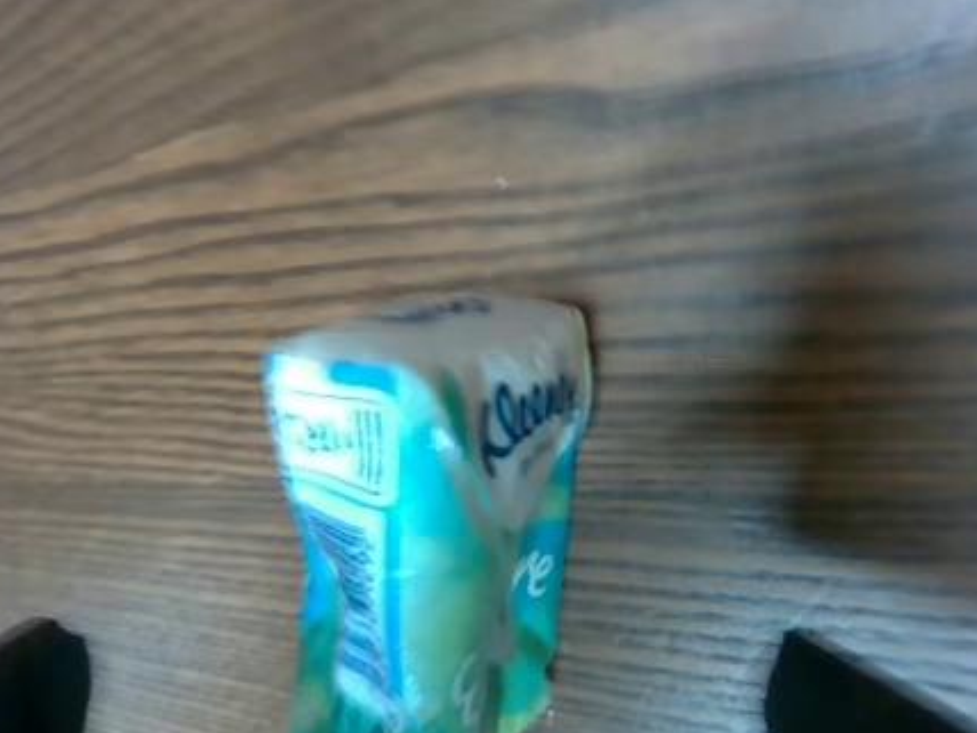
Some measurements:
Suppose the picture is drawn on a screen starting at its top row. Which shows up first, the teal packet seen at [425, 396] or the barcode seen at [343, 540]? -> The teal packet
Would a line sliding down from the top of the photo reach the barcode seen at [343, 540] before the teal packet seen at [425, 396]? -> No
